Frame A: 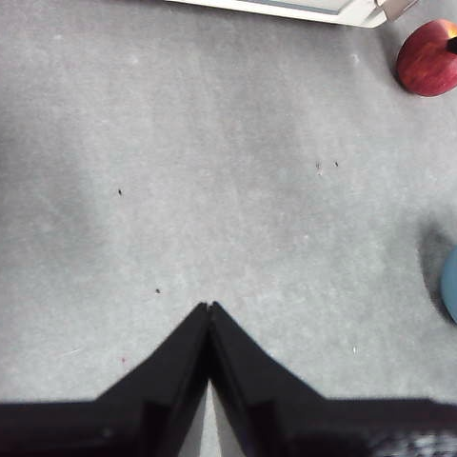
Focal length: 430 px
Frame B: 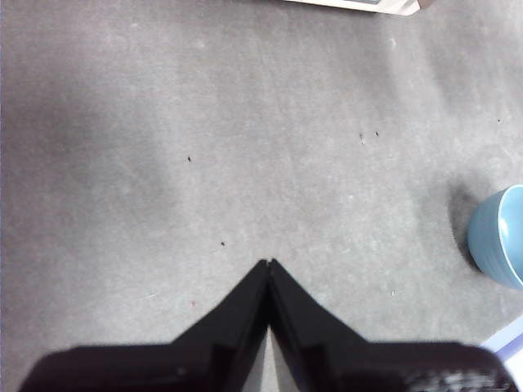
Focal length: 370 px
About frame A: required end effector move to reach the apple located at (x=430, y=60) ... 9.0 inches right, 3.0 inches up and 14.7 inches forward
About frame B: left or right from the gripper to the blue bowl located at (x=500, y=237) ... Right
